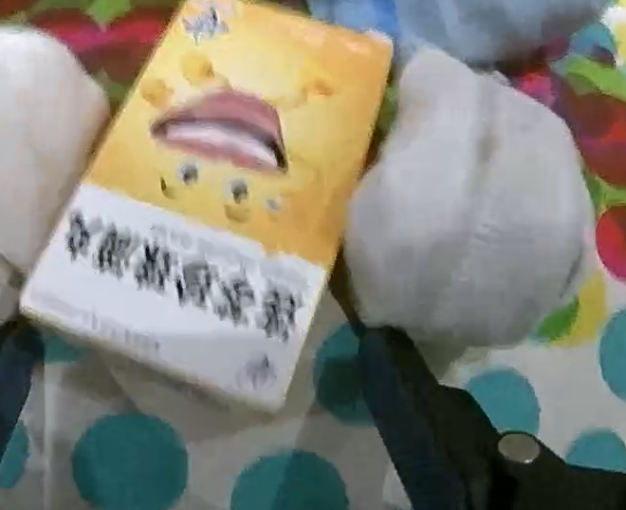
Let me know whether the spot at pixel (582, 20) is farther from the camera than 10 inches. no
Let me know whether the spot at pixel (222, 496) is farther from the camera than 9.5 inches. no
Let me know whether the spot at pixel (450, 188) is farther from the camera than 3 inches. yes
